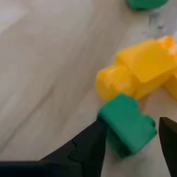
Estimate how far from the lens the yellow brick at (154,71) is. Tell me briefly. -> 12.7 cm from the camera.
Estimate how far from the lens the small green brick at (127,126) is. Tell me briefly. -> 9.7 cm from the camera.
Gripper needs to go left or right to reach the yellow brick at (154,71)? Answer in a sentence. -> The answer is right.
What's the sideways correction so the jaws line up with the small green brick at (127,126)? Tell me briefly. -> Roughly 0.4 cm to the left.
